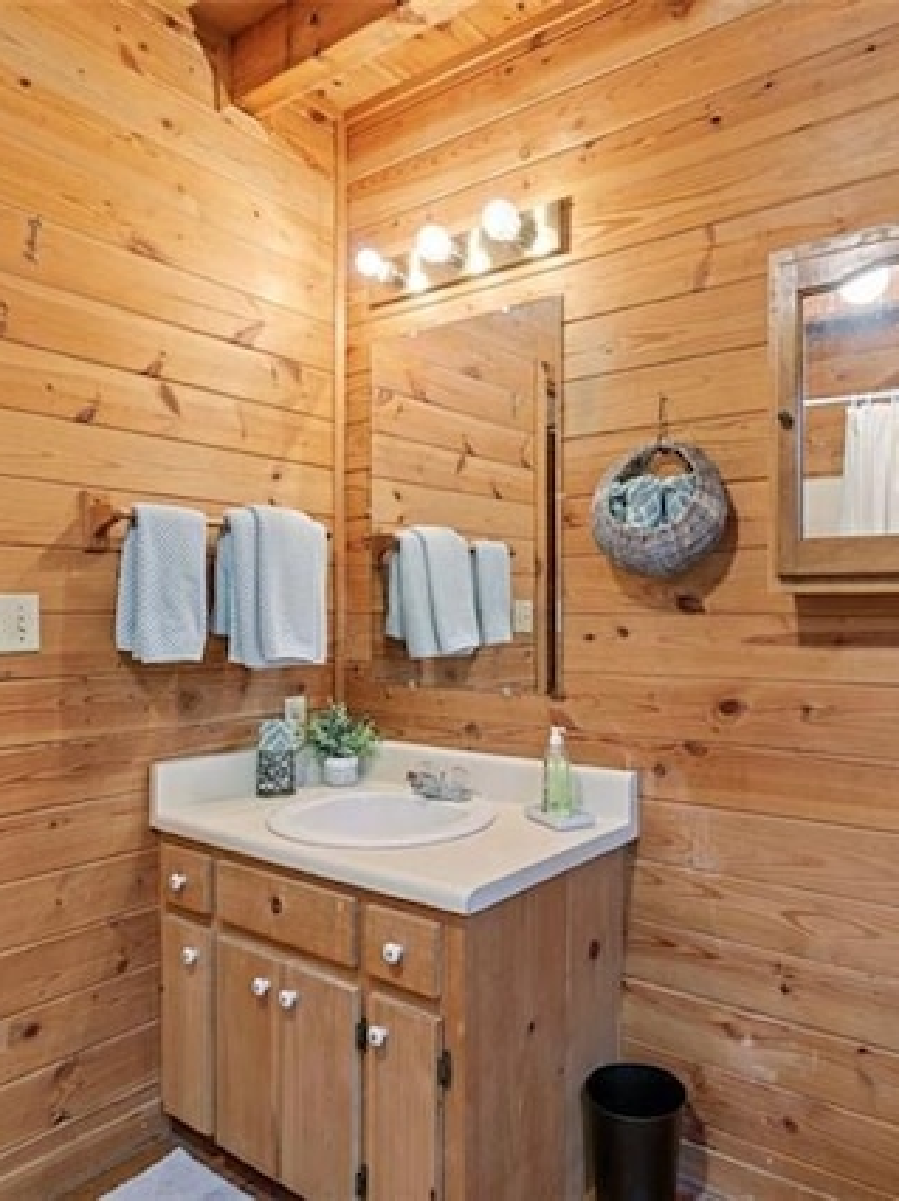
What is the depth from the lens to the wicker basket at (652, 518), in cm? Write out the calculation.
Edge pixels: (590, 509), (732, 509)
Actual size across the view ~ 28.9 cm
Size in pixels = 732 - 590 = 142 px
Focal length ~ 840 px
Depth = focal length * actual size / size in pixels = 840 * 28.9 / 142 = 171.0 cm
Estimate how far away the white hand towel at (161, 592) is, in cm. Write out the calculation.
Edge pixels: (163, 504), (160, 664)
Actual size across the view ~ 35.0 cm
Size in pixels = sqrt((163 - 160)**2 + (664 - 504)**2) = 160 px
Depth = focal length * actual size / size in pixels = 840 * 35.0 / 160 = 183.8 cm
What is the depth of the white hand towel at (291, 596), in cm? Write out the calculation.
Edge pixels: (291, 508), (297, 666)
Actual size across the view ~ 38.3 cm
Size in pixels = sqrt((297 - 291)**2 + (666 - 508)**2) = 158 px
Depth = focal length * actual size / size in pixels = 840 * 38.3 / 158 = 203.6 cm
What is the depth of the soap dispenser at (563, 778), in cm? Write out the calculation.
Edge pixels: (549, 727), (579, 829)
Actual size across the view ~ 22.7 cm
Size in pixels = sqrt((579 - 549)**2 + (829 - 727)**2) = 106 px
Depth = focal length * actual size / size in pixels = 840 * 22.7 / 106 = 179.9 cm
